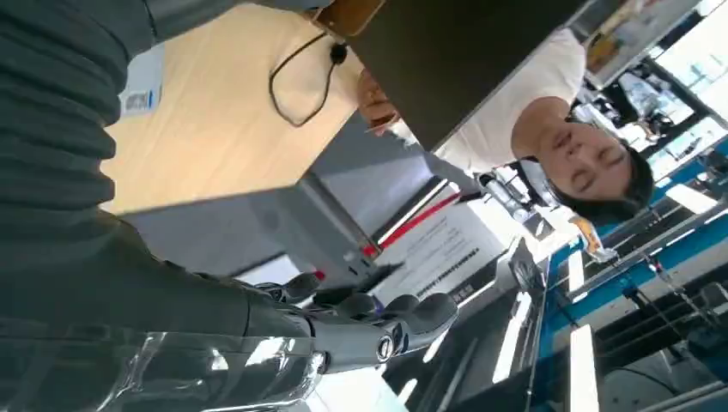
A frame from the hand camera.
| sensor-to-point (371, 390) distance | 3.87 m |
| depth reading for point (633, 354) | 3.07 m |
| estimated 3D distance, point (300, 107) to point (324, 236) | 1.08 m |
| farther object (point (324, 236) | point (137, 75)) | Point (324, 236) |
